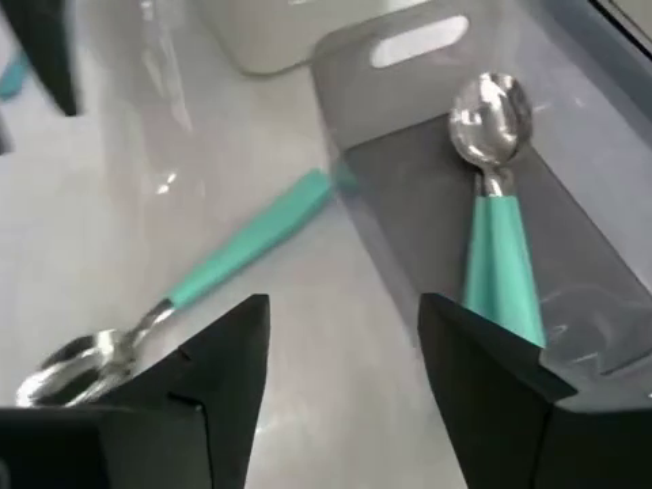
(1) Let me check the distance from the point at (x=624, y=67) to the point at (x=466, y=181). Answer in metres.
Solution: They're about 0.133 m apart.
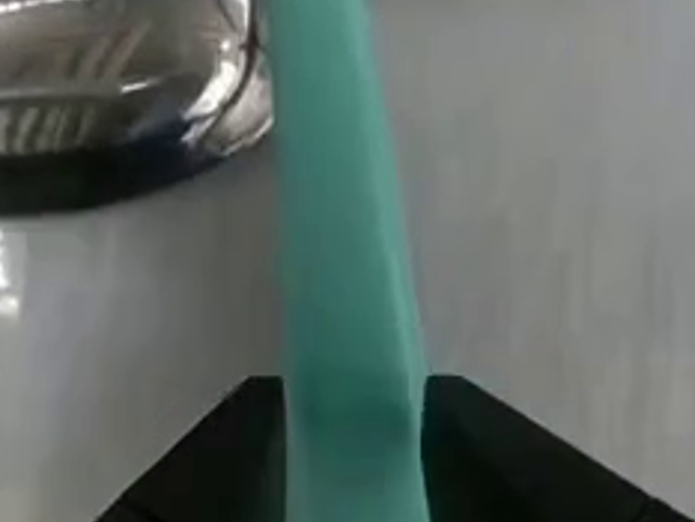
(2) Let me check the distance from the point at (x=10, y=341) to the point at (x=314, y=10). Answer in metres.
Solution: They're about 0.055 m apart.
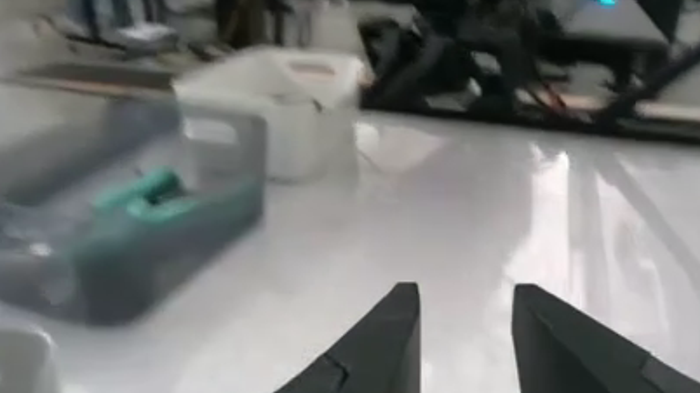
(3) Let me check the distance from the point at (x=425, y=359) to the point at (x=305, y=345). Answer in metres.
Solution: They're about 0.074 m apart.
